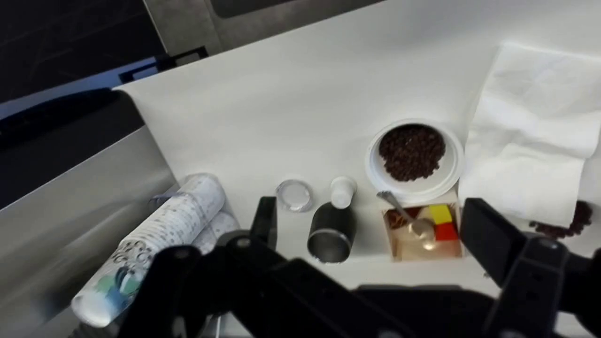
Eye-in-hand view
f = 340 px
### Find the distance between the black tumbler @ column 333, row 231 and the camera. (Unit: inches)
23.2 inches

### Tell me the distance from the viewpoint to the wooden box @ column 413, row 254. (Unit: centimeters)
63.8 centimeters

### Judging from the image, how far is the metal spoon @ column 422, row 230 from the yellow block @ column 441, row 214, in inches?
1.6 inches

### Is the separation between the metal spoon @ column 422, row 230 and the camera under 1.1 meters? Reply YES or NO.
YES

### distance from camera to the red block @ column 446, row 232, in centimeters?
58.2 centimeters

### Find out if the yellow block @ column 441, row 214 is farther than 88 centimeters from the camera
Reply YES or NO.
NO

